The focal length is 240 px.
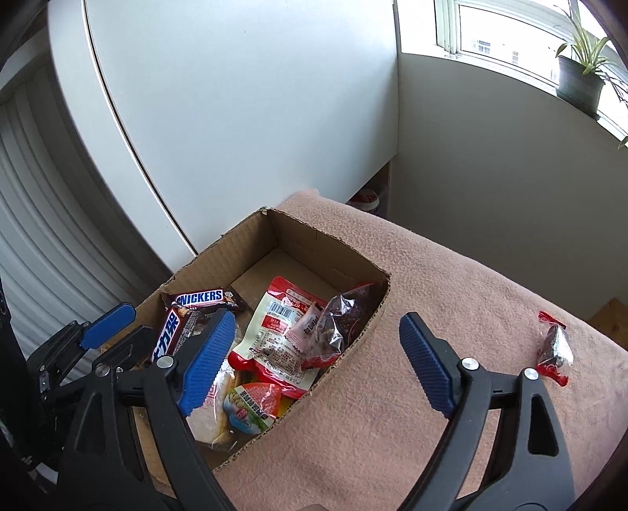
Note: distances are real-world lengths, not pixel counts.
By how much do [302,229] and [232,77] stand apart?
0.20 metres

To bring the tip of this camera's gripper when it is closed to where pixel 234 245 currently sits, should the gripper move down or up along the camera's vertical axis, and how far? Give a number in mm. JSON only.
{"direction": "up", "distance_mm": 39}

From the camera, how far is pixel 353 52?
33.4cm

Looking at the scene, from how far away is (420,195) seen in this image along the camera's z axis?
703 mm

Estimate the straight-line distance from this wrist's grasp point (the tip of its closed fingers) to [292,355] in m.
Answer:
0.08

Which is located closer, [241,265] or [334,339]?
[334,339]

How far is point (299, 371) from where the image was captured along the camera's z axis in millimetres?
184

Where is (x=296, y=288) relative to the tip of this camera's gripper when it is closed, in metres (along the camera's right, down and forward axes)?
(-0.019, 0.002, 0.102)

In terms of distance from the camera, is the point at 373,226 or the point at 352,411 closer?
the point at 352,411

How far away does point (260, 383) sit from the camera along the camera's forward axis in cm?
16.3

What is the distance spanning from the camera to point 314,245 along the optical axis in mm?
239

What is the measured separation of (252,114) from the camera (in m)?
0.26

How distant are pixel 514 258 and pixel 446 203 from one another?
29.4 cm

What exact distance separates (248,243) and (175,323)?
122 millimetres

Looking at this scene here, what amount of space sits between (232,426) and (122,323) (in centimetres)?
11.9

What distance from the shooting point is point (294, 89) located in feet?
0.95

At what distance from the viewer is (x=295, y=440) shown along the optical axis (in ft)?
0.51

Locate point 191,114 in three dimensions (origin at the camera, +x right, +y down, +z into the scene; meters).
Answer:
(-0.129, -0.140, 0.201)

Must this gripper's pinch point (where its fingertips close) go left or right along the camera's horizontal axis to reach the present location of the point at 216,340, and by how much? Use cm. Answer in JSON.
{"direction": "left", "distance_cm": 4.3}

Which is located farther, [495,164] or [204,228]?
[495,164]

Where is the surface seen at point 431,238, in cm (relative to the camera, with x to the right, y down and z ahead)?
(40.9, -3.4, 78.0)

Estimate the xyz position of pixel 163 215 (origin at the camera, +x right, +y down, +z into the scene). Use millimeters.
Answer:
(-162, -35, 220)

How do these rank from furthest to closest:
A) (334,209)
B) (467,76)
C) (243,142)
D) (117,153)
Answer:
(467,76), (334,209), (243,142), (117,153)

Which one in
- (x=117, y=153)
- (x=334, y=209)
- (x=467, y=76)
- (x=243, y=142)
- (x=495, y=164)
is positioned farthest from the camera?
(x=495, y=164)

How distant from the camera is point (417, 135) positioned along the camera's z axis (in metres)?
0.58

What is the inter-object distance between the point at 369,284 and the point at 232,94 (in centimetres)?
25.1

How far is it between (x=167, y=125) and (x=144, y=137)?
0.091ft
